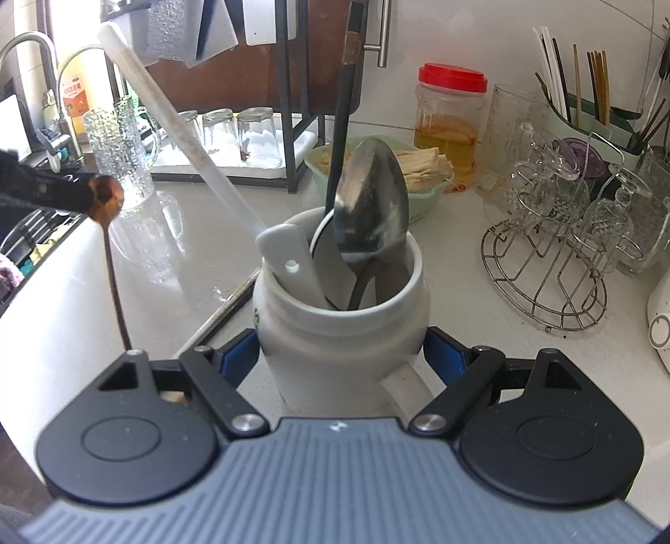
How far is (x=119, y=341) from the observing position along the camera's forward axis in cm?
22.3

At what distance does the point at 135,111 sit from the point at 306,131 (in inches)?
11.26

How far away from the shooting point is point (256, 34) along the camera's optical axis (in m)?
0.273

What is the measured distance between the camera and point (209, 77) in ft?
1.286

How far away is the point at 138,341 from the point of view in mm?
226

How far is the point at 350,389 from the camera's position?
0.111 m

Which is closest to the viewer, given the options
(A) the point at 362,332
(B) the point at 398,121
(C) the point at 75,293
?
(A) the point at 362,332

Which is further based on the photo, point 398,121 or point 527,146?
point 398,121

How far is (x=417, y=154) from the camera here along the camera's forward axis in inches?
11.25

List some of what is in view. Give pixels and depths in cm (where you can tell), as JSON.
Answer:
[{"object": "white ceramic jar", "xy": [335, 334], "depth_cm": 9.8}, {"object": "utensil", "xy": [112, 268]}, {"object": "wire glass rack", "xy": [557, 260]}, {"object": "steel spoon", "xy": [371, 209], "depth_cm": 10.4}]

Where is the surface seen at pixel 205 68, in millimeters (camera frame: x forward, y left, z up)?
(382, 207, 293)

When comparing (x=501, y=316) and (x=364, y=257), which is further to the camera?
(x=501, y=316)

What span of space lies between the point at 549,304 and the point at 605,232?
0.106 meters

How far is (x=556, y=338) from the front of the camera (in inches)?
9.02

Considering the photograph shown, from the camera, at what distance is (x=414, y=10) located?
325 mm

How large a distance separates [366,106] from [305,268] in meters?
0.425

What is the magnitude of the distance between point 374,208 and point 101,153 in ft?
1.389

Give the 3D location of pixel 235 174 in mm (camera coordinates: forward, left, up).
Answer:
(400, 143, 114)
